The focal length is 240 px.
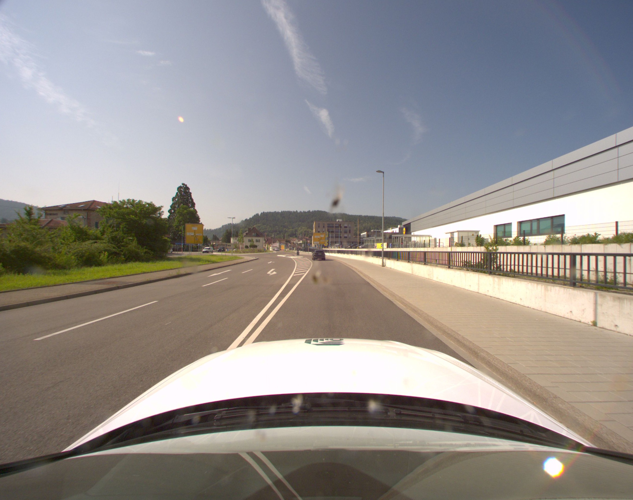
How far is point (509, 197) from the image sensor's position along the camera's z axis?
23.6 meters

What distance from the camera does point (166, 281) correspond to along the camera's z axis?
498 inches

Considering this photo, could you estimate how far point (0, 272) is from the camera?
10.4m

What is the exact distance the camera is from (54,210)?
45.5m

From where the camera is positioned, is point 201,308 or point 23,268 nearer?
point 201,308

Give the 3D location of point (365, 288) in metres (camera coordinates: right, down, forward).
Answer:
(1.74, 1.57, 9.35)

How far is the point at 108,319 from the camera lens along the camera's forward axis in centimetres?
545

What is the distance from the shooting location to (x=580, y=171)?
1671cm

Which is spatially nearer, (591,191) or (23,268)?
(23,268)

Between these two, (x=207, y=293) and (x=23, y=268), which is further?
(x=23, y=268)

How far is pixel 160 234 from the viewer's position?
92.6 ft

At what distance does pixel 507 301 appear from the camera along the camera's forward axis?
6354mm

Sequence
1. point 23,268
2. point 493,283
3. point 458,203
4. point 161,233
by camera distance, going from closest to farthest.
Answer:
1. point 493,283
2. point 23,268
3. point 161,233
4. point 458,203

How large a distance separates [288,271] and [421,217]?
127ft

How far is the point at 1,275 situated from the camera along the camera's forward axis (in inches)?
410

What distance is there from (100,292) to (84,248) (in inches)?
430

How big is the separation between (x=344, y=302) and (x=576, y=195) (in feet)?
70.0

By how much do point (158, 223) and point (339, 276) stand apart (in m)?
24.7

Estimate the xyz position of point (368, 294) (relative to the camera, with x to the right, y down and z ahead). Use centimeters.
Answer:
(167, 158, 825)

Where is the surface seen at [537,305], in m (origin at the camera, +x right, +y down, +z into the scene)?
(5.02, 1.30, 5.50)

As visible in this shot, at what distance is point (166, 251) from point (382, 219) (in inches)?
1122

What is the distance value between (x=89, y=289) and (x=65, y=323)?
5251 mm

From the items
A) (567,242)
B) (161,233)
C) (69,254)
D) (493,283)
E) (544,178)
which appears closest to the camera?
(493,283)
